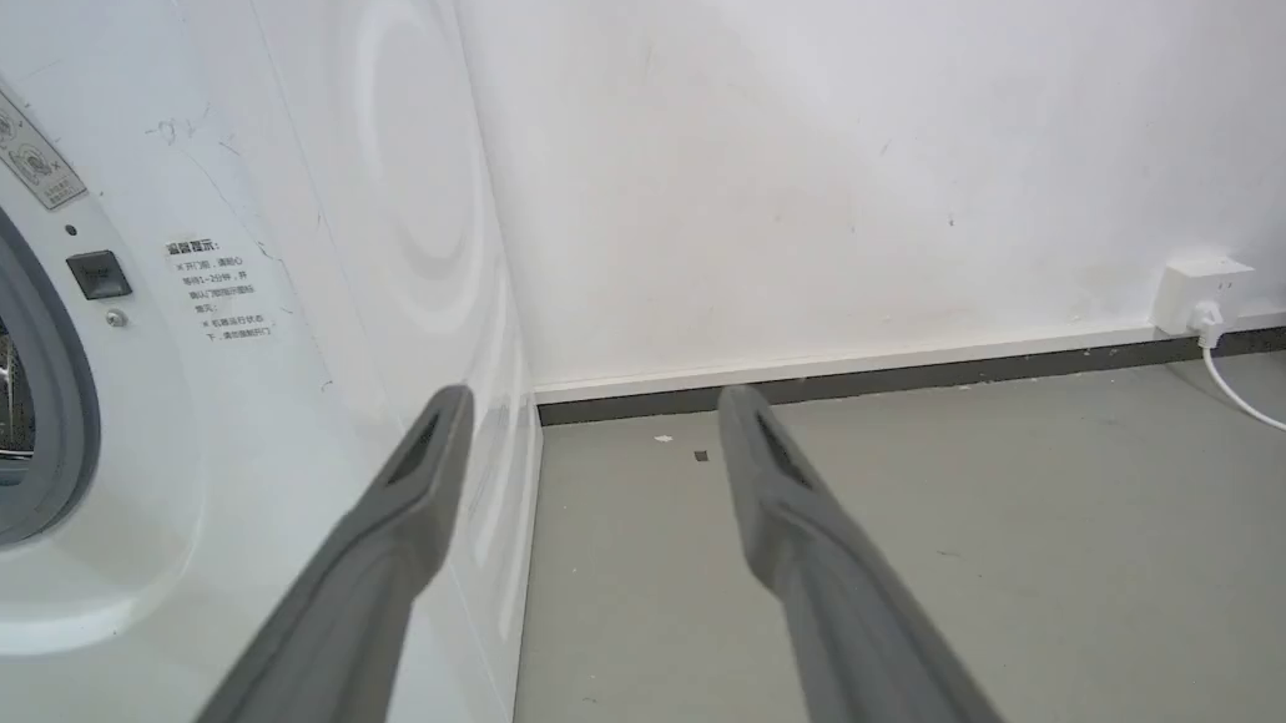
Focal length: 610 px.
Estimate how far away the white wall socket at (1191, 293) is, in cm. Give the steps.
True span ≈ 10.4 cm
Opposite edges: (1160, 283), (1239, 309)
Span in the image = sqrt((1239 - 1160)^2 + (309 - 283)^2) = 83 px
Depth = focal length * true span / span in the image = 610 * 10.4 / 83 = 76.4 cm
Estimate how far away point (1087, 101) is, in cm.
69.5
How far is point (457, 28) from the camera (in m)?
0.645
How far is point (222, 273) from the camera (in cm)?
25.8
